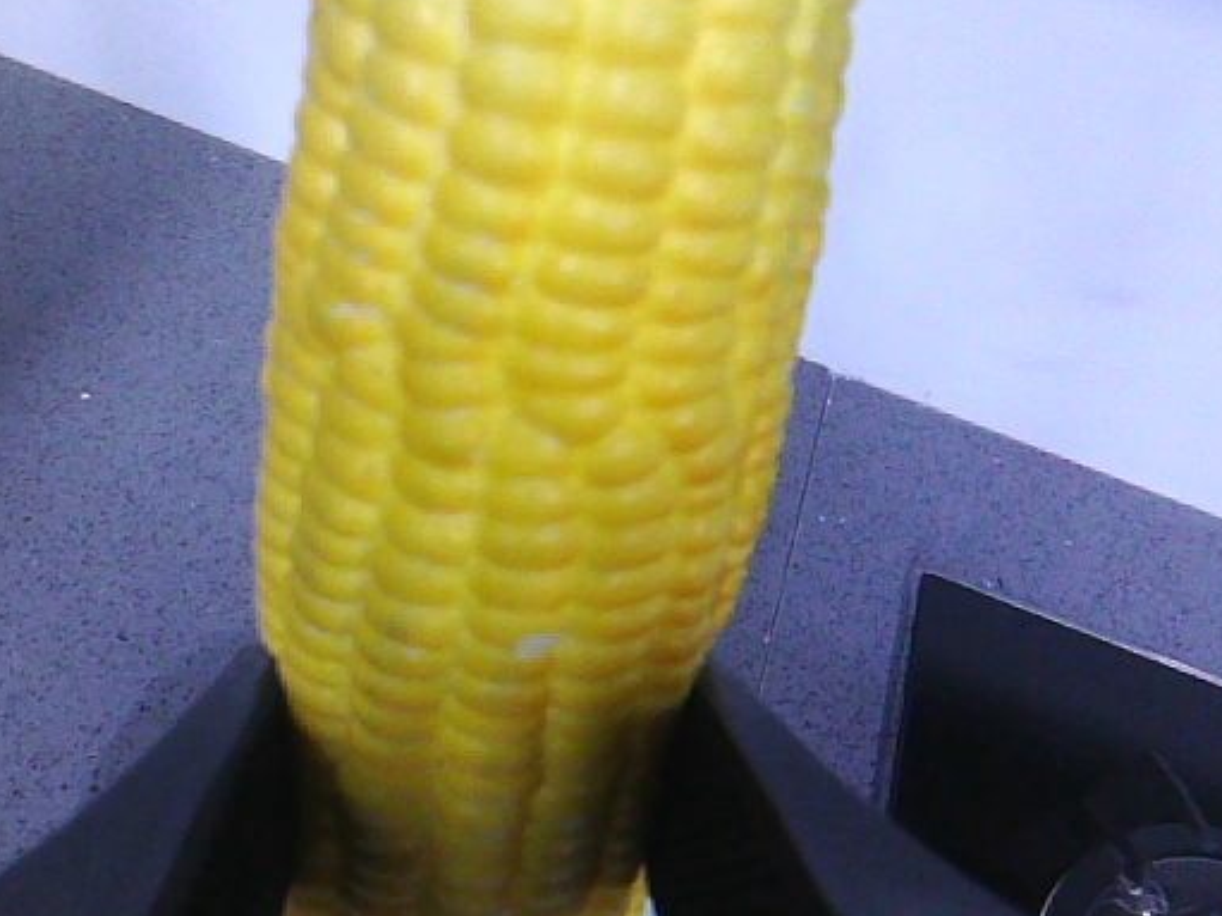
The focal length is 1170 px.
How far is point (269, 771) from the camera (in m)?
0.101
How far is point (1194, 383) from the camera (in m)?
0.502
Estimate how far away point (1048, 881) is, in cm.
42.4
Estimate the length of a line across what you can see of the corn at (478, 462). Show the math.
Physical size ≈ 4.2 cm
Opposite edges: (268, 431), (765, 505)
Size in pixels = √((765 − 268)² + (505 − 431)²) = 502 px
